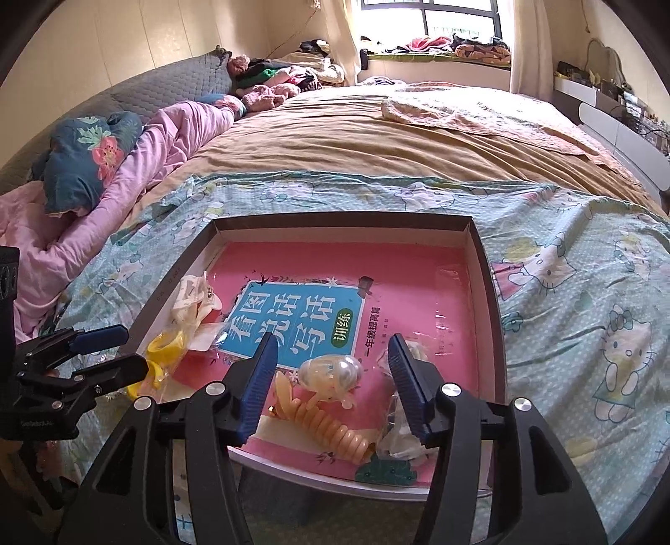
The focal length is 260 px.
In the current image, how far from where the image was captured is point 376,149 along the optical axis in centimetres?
44.5

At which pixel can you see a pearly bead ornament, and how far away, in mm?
(331,373), 138 mm

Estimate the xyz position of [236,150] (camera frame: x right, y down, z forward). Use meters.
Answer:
(-0.283, -0.371, 0.655)

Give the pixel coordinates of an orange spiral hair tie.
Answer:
[323, 428]

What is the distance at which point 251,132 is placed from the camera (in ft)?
2.616

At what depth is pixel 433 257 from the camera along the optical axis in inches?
9.22

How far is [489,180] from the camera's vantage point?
1.033ft

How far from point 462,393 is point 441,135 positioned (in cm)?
54.9

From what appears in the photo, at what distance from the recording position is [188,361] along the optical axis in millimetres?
201

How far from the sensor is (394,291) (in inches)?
8.56

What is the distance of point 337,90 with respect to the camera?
3.935 feet

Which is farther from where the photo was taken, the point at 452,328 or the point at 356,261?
the point at 356,261

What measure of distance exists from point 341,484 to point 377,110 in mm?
910

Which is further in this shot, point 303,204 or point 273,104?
point 273,104

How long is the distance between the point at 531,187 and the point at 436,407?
36.8cm

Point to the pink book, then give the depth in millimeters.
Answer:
[419,273], 225 millimeters

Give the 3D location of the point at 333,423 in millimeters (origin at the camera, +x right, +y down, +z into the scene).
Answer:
(0, 89, 137)

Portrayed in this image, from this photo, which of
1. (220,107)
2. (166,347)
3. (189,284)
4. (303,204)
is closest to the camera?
(166,347)

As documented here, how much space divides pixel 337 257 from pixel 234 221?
14.0 centimetres

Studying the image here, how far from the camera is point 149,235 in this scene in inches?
16.10
